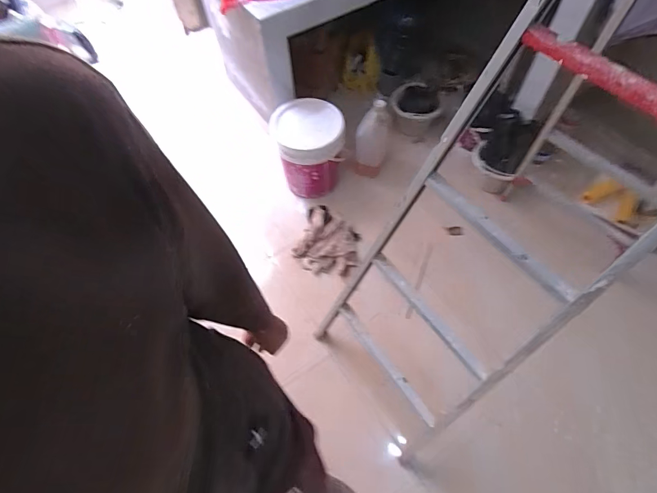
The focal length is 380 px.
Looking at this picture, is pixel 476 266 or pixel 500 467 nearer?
pixel 500 467

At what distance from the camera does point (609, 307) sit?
5.107ft

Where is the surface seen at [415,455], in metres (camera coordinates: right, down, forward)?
(0.283, 0.678, 1.232)

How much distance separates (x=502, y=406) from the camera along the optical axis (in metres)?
1.362

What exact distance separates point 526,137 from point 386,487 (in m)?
1.391

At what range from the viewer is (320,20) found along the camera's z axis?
1.499 m

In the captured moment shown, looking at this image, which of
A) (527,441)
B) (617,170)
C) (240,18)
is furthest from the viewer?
(240,18)

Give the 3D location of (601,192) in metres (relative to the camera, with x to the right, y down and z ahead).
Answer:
(1.150, -0.227, 1.598)

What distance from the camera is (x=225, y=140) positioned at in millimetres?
2404

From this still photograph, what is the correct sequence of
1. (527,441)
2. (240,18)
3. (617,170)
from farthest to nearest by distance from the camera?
(240,18) > (527,441) > (617,170)

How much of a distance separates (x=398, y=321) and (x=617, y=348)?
887mm

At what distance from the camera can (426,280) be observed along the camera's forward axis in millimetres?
1559

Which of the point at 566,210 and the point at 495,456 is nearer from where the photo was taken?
the point at 495,456

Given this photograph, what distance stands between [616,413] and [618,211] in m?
0.794

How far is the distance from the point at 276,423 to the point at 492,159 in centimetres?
149.9

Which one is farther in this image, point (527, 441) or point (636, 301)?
point (636, 301)

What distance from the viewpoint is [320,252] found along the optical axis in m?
1.594

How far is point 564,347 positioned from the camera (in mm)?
1481

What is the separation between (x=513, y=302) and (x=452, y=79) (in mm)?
1423

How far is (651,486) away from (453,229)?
106.0 centimetres

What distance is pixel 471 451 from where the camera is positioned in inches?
49.79

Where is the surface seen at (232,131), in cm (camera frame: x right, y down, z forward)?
(-57.0, -68.8, 226.6)

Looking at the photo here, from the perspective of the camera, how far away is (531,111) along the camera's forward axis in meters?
1.562
